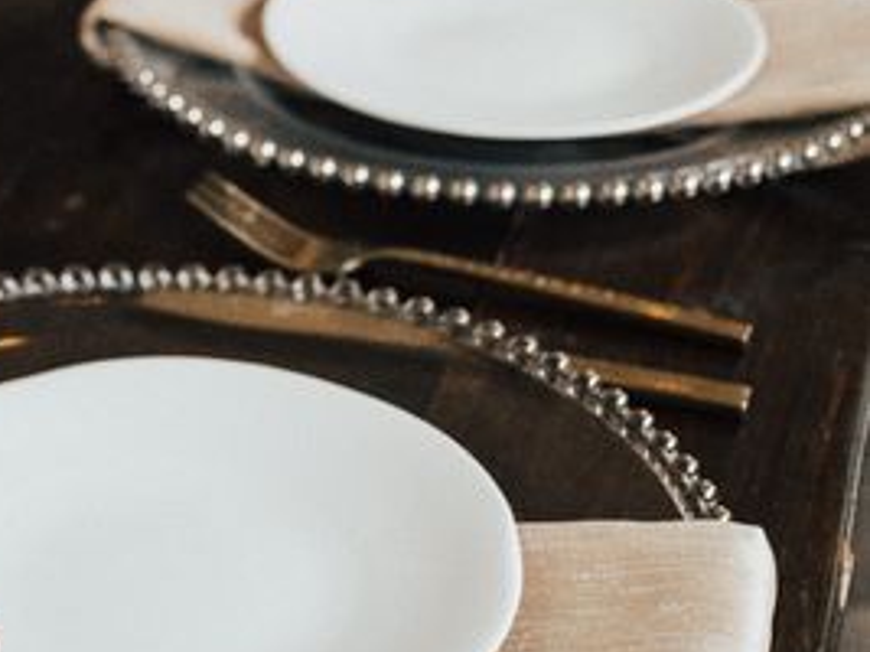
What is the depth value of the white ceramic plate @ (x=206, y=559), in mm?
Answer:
1034 millimetres.
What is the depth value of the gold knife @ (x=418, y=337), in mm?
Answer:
1142 millimetres.
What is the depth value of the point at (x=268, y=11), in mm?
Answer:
1383 millimetres.
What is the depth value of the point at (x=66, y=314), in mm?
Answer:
1167 millimetres.
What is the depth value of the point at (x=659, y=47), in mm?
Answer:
1368 millimetres.
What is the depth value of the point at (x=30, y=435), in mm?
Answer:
1086 millimetres.
